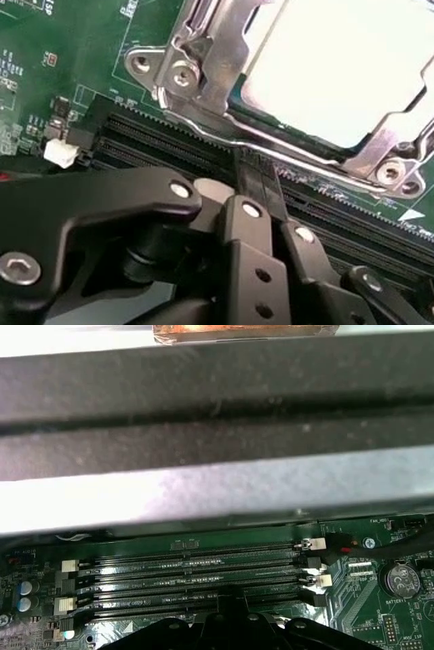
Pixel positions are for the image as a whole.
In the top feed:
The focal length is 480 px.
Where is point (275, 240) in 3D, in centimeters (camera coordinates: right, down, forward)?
(1.5, 2.0, 12.3)

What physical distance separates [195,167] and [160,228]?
0.053 meters

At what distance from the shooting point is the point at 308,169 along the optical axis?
0.155 metres

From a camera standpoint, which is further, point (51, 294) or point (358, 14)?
point (358, 14)

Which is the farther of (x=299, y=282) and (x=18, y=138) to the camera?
(x=18, y=138)

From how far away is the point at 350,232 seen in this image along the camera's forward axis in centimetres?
17.1

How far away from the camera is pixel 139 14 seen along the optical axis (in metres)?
0.134

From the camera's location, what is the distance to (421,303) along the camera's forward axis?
0.175 meters

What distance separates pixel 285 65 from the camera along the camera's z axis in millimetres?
130

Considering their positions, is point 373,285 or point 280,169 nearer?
point 373,285

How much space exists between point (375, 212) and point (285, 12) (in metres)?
0.079

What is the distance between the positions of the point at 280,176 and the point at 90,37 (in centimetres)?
7.3

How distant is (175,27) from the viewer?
0.429 feet

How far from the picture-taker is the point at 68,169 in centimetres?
15.0

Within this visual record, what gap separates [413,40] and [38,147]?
0.396ft

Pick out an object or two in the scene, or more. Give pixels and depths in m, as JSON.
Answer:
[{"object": "thin metal lever rod", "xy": [303, 153], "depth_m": 0.148}, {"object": "pale silvery cpu", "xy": [346, 44], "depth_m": 0.125}]

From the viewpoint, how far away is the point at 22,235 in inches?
3.05

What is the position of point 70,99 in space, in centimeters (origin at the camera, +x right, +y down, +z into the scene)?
(-4.6, -1.9, 15.3)
